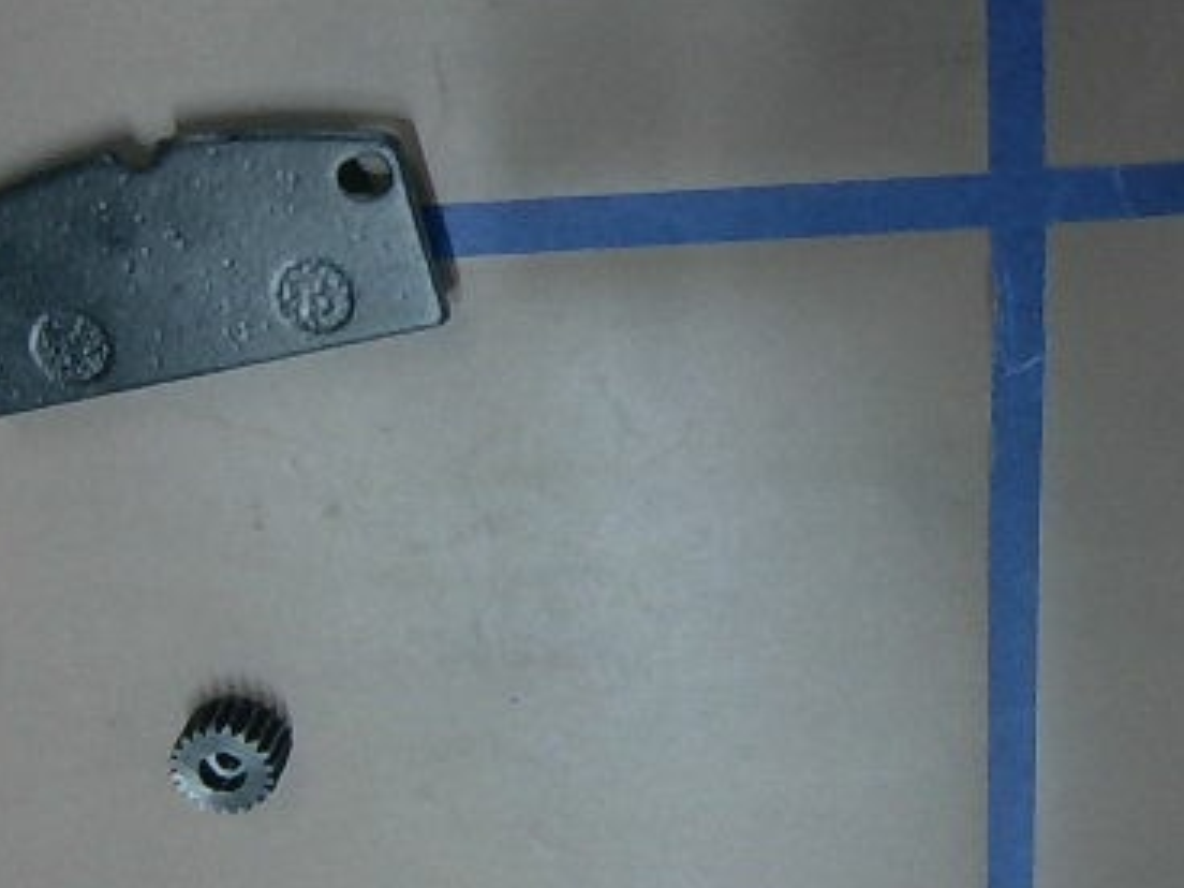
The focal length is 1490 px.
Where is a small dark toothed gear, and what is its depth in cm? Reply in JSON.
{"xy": [230, 757], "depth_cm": 30.6}
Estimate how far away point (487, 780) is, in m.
0.314
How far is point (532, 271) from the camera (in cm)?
27.3
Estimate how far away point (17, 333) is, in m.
0.265
